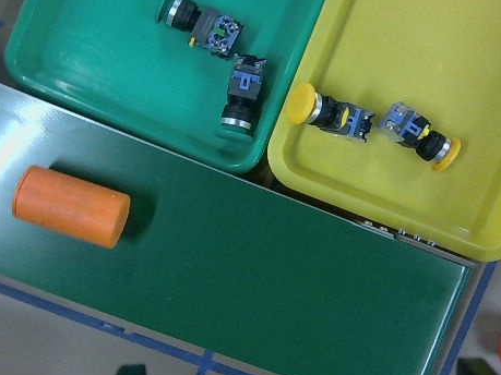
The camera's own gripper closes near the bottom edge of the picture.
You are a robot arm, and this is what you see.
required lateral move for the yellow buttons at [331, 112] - Right
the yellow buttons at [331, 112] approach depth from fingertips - 31 centimetres
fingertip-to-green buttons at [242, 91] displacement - 3 centimetres to the left, 11 centimetres up, 32 centimetres forward
